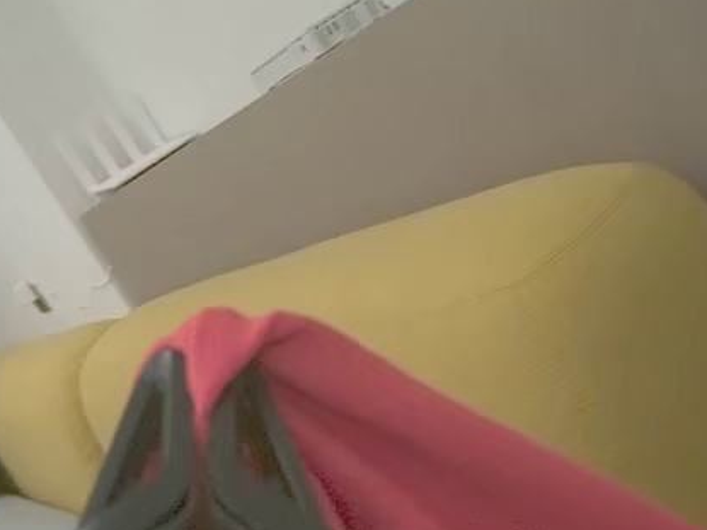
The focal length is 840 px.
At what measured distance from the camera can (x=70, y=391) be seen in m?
1.610

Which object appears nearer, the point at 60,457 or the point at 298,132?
the point at 298,132

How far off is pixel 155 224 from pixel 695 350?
110.4cm

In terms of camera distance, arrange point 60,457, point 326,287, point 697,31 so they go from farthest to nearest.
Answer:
point 60,457 → point 326,287 → point 697,31

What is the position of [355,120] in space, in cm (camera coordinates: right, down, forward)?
(-0.1, -19.1, 112.7)

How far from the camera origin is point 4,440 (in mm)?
2017

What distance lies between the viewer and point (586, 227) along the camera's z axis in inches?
29.57

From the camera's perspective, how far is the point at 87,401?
1530 millimetres

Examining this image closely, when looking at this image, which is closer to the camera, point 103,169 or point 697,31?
point 697,31

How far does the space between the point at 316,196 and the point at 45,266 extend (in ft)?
3.687

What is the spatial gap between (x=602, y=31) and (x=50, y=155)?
4.423 ft

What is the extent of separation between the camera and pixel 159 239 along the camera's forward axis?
1.648m

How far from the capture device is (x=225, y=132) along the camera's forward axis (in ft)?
4.324

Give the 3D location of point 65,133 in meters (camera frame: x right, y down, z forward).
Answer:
(-0.668, -0.310, 1.872)

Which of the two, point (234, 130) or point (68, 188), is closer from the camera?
point (234, 130)

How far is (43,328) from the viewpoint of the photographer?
2.376 metres

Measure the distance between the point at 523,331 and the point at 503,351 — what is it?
0.079ft

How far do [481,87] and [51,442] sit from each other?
49.49 inches

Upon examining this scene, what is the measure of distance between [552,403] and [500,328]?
0.073 metres

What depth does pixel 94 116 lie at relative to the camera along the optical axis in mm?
1907

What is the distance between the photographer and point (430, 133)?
106.2 centimetres

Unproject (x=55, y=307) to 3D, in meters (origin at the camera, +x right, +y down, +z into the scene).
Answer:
(-0.828, 0.117, 2.221)

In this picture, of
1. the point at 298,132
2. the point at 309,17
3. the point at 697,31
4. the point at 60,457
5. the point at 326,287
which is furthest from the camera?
the point at 60,457
